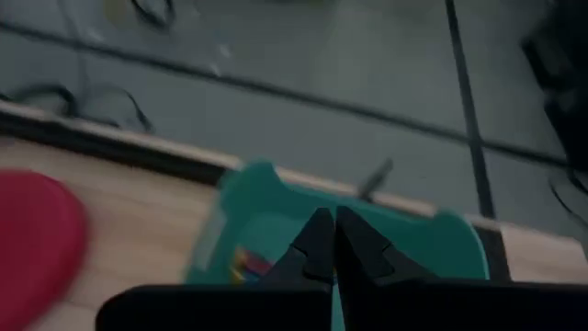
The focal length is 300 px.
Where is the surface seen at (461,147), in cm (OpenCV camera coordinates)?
(84.5, -10.0, 152.2)

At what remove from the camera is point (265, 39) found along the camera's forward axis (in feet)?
5.93

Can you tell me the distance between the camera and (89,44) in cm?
158.5

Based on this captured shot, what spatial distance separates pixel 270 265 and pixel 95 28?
1983mm

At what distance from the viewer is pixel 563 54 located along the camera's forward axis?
1.89 metres

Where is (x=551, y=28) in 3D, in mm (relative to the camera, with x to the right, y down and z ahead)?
(1725, -934, 2004)

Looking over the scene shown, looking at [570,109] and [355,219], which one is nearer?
[355,219]

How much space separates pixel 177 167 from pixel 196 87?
52.56 inches

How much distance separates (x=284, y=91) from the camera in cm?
157.6

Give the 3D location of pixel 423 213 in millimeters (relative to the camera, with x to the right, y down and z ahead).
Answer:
(133, 49, 313)

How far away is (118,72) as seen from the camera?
150.2 cm

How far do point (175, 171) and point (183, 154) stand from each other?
0.02 metres

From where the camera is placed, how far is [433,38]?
6.776ft

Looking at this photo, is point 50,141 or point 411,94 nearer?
point 50,141

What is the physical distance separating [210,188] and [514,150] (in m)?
1.77

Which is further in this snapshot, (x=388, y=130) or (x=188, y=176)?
(x=388, y=130)

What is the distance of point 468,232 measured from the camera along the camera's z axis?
23.4cm

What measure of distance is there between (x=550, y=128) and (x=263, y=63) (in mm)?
1690

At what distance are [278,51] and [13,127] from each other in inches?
62.97

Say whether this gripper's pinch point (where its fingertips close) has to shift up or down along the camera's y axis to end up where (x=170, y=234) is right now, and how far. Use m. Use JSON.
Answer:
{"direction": "down", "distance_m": 0.045}

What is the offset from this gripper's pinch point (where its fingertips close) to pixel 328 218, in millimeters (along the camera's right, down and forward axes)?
(-1, -3, -17)

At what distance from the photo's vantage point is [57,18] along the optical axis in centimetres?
166.3

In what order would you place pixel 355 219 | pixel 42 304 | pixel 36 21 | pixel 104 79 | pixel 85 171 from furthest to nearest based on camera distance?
pixel 36 21
pixel 104 79
pixel 85 171
pixel 42 304
pixel 355 219

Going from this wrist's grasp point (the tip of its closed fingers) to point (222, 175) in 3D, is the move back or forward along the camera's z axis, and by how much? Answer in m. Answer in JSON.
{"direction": "forward", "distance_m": 0.193}

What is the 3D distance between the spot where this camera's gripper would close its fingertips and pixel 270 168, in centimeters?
14.7

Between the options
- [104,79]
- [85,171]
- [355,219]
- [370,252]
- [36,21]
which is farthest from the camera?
[36,21]

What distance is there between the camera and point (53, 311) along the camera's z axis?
0.23 meters
